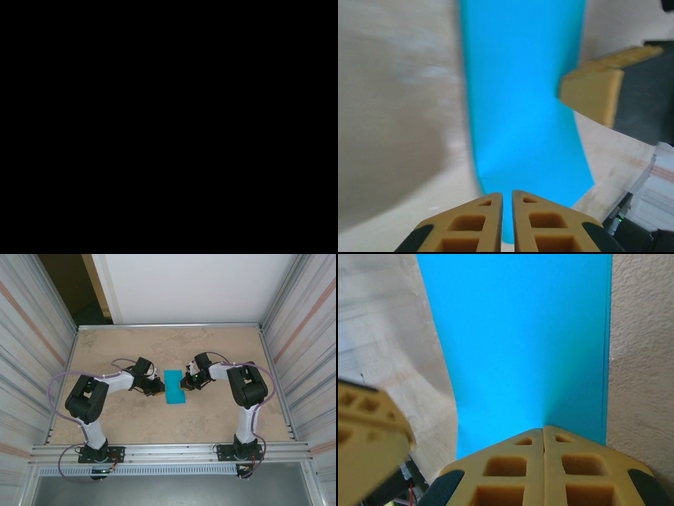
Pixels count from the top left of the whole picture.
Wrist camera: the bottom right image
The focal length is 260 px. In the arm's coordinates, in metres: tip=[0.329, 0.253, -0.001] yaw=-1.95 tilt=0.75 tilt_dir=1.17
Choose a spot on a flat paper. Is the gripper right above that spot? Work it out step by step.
Flat paper: at (520, 305)
Spot straight below the gripper: (548, 438)
Offset right in the image ≈ -0.011 m
Offset up in the image ≈ 0.046 m
Image right, in the arm's axes = (cos(yaw), sin(yaw)) = (cos(-1.95), sin(-1.95)) = (-0.370, -0.929)
Image up, in the arm's axes = (-sin(yaw), cos(yaw)) = (0.929, -0.370)
Move = offset right × image right + offset up × image up = -0.011 × (-0.370, -0.929) + 0.046 × (0.929, -0.370) = (0.047, -0.007) m
Goal = tip + move = (0.329, 0.253) + (0.047, -0.007) = (0.376, 0.246) m
Distance to move = √(0.047² + (-0.007)²) = 0.048 m
Lined up (within 0.02 m)? 0.048 ≥ 0.02, so no
